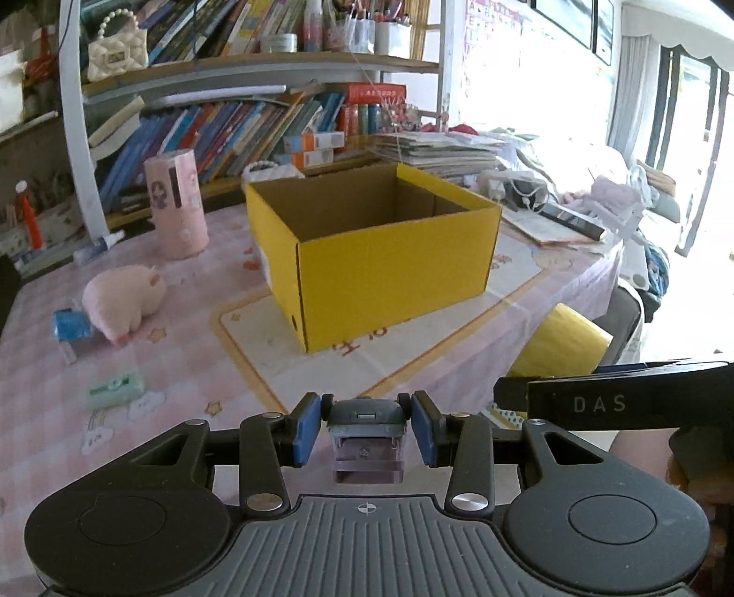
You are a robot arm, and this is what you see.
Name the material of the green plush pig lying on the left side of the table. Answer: The plush is pink, not green; it looks like soft fabric.
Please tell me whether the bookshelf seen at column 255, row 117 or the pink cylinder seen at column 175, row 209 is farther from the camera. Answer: the bookshelf
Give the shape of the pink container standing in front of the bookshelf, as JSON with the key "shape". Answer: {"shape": "cylinder"}
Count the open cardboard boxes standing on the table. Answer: One
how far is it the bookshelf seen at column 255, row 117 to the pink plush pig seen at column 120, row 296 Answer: 0.585m
